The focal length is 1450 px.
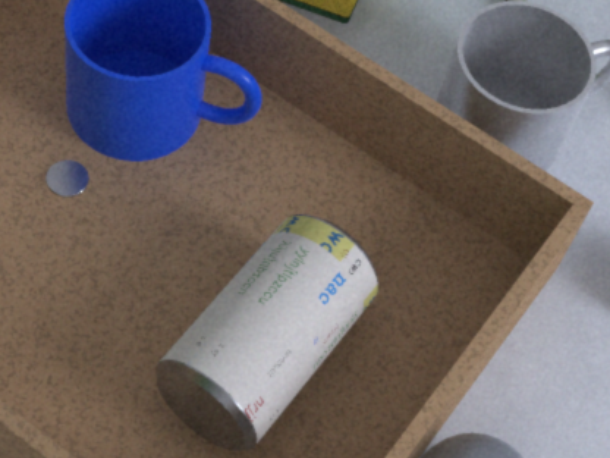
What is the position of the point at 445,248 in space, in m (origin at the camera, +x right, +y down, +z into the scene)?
(0.083, 0.012, 0.861)

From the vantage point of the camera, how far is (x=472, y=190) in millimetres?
848

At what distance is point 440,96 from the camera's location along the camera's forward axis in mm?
887

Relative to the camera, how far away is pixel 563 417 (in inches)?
32.19

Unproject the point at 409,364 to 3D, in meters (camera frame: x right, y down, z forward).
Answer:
(0.059, 0.076, 0.819)

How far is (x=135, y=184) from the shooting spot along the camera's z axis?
856 millimetres

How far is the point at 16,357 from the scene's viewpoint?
2.593 feet

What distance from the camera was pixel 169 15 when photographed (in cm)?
86.5

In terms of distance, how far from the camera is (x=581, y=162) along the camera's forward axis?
0.910 meters

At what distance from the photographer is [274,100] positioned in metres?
0.901

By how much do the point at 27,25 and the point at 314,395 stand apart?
30.3 cm
